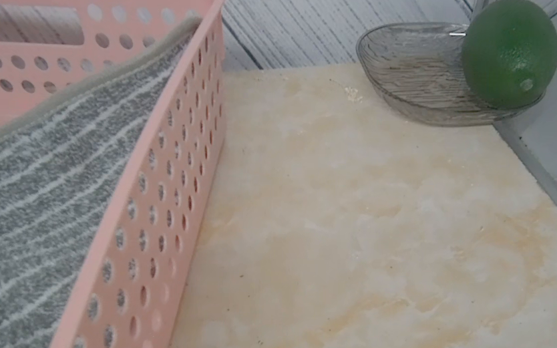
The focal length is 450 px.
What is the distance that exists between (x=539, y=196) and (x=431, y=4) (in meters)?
0.206

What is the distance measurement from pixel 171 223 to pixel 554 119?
30.4cm

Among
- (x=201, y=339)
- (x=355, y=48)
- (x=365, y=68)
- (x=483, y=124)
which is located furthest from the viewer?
(x=355, y=48)

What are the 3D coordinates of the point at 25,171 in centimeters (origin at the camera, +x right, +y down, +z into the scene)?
(-11.7, 0.2, 22.7)

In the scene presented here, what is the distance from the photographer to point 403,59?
1.291ft

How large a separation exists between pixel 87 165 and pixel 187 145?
0.066 meters

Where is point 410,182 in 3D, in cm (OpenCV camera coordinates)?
(8.4, 0.6, 28.3)

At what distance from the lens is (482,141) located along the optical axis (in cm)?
31.6

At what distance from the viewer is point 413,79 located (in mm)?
370

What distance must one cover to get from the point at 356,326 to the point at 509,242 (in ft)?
0.359

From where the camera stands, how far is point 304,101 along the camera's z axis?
350mm

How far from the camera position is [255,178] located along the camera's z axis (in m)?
0.281

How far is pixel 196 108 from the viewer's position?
0.223m

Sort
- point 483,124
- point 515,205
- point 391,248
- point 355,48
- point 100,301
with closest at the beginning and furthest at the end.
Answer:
point 100,301, point 391,248, point 515,205, point 483,124, point 355,48

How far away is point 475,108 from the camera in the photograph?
339 millimetres

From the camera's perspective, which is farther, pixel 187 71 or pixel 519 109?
pixel 519 109

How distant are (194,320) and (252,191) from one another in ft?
0.293

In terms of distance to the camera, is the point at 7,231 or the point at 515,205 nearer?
the point at 7,231

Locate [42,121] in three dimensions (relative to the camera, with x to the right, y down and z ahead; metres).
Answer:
(-0.113, -0.021, 0.240)

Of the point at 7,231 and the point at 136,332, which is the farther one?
the point at 7,231

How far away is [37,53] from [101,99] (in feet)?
0.286

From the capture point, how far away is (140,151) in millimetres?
155

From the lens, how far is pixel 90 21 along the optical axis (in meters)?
0.302
